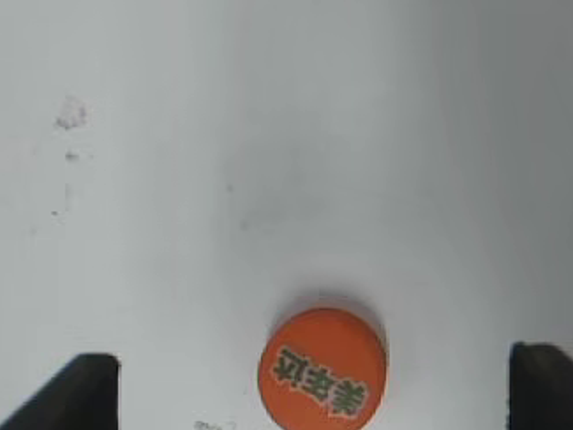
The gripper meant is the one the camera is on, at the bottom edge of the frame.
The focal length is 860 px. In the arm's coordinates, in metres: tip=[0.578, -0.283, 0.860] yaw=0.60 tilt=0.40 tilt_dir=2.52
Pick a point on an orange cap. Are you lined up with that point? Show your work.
Orange cap: at (321, 378)
Going straight down, the gripper lands at: (352, 336)
Gap right in the picture ≈ -0.006 m
Gap up in the picture ≈ -0.009 m
Picture right, in the arm's axes = (cos(yaw), sin(yaw)) = (cos(0.60), sin(0.60)) = (0.825, 0.565)
Picture up, in the arm's axes = (-sin(yaw), cos(yaw)) = (-0.565, 0.825)
Move = gap right × picture right + gap up × picture up = -0.006 × (0.825, 0.565) + (-0.009) × (-0.565, 0.825) = (0.000, -0.011) m
Target = tip + move = (0.578, -0.283) + (0.000, -0.011) = (0.578, -0.294) m
Distance to move = √(0.000² + (-0.011)²) = 0.011 m
Lined up (within 0.02 m)? 0.011 < 0.02, so yes
